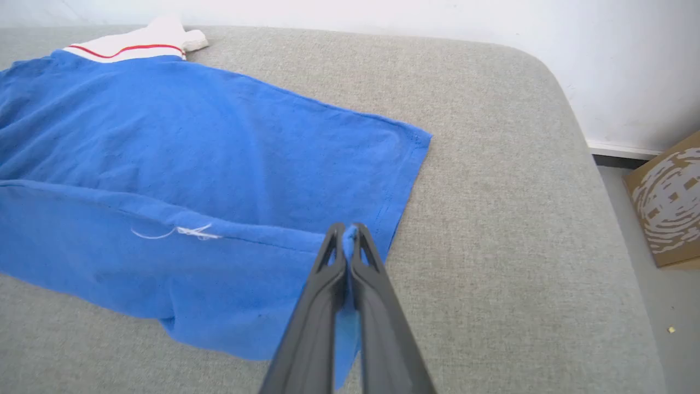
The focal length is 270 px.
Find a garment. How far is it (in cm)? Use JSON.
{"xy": [183, 173], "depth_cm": 23.5}
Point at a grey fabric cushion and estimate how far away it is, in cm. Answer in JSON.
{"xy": [511, 272], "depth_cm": 21.1}
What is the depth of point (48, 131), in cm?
24.8
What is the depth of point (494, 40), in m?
0.459
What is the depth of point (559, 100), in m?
0.321
